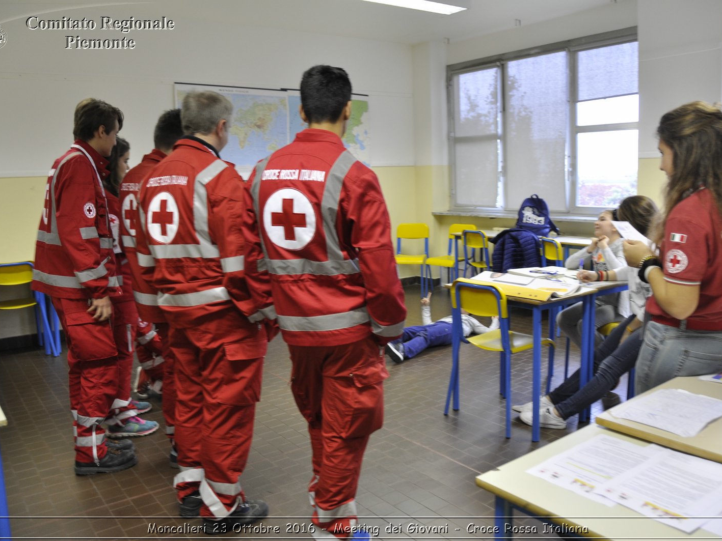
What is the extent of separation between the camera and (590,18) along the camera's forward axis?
21.3 ft

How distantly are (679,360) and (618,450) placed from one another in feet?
2.48

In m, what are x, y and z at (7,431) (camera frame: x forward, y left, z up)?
(3.70, 2.19, -1.00)

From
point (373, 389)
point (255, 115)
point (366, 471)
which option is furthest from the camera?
point (255, 115)

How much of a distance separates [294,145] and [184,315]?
823 mm

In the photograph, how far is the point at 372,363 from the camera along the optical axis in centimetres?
209

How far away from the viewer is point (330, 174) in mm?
1968

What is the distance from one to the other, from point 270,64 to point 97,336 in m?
4.99

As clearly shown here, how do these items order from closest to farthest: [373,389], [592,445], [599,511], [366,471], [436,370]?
1. [599,511]
2. [592,445]
3. [373,389]
4. [366,471]
5. [436,370]

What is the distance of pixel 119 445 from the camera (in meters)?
3.31

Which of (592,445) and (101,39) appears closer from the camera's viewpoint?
(592,445)

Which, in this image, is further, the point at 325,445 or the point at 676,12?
the point at 676,12

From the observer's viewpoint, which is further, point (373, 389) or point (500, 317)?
point (500, 317)

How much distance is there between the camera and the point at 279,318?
2.12m

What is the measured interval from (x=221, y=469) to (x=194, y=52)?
5334 millimetres

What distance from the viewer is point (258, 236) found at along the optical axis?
86.3 inches

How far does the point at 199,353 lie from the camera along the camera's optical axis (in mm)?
2454

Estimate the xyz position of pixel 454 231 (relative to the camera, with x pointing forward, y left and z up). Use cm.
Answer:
(767, -121, 50)

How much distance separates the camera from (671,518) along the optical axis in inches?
47.0

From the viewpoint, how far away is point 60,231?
110 inches

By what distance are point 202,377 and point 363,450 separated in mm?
757

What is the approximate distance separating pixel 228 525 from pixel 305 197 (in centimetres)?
149

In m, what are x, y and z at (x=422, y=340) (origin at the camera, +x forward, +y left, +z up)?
(4.92, -0.51, -0.59)
